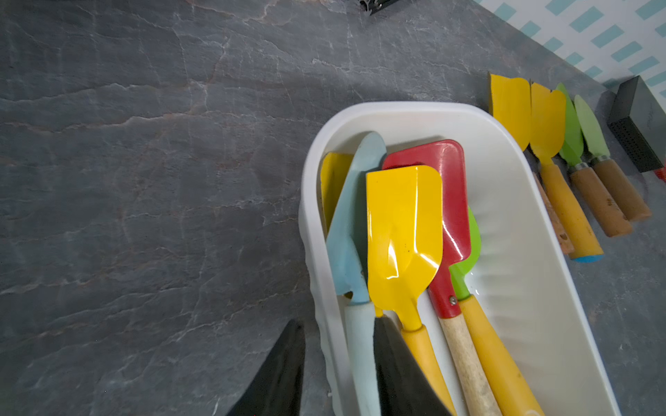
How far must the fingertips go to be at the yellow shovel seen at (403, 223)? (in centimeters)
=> About 7.3 cm straight-line.
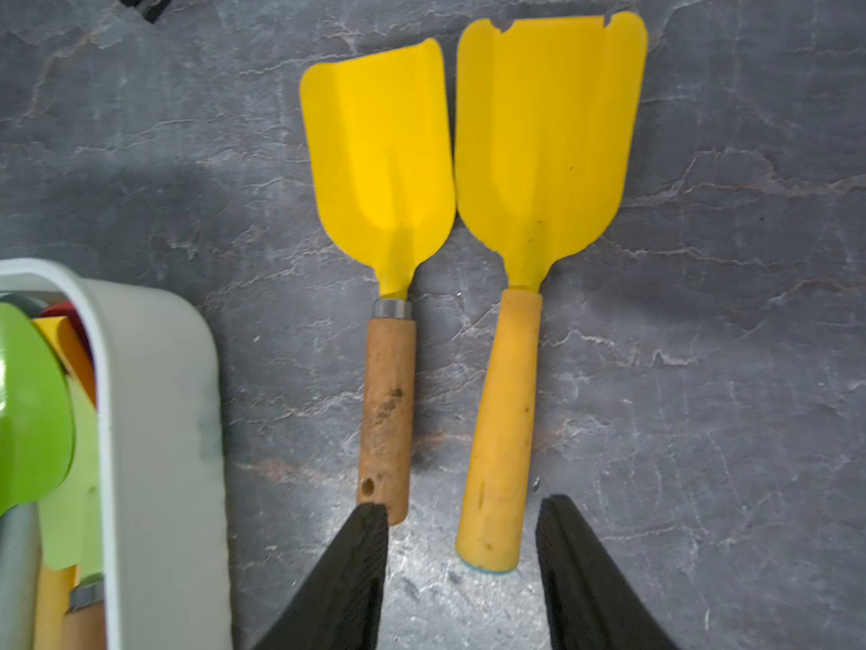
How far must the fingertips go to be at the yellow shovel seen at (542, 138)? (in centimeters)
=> About 13.5 cm straight-line.
